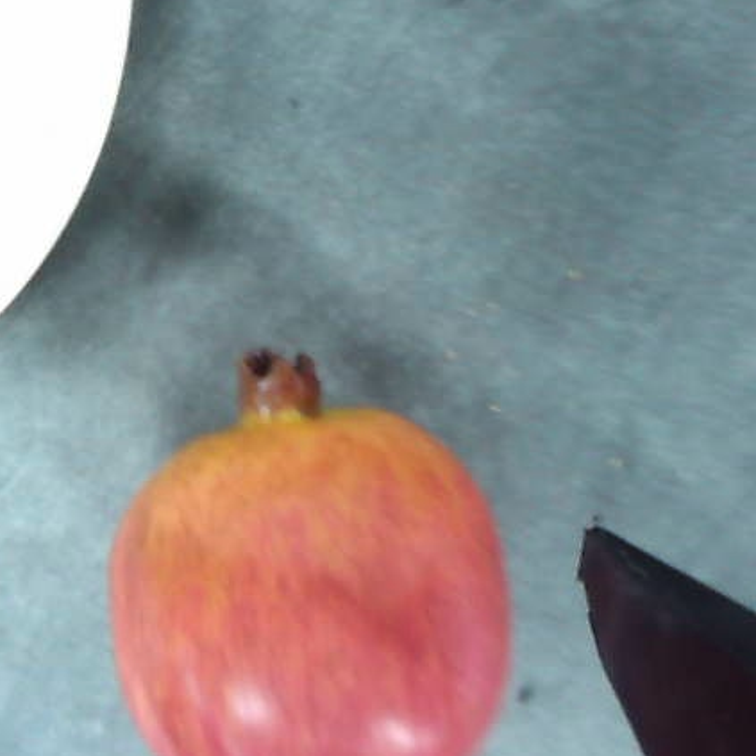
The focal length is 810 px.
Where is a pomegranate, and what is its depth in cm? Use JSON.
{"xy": [310, 594], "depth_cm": 12.4}
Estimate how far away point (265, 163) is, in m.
0.182
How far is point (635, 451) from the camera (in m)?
0.191
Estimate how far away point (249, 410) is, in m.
0.145
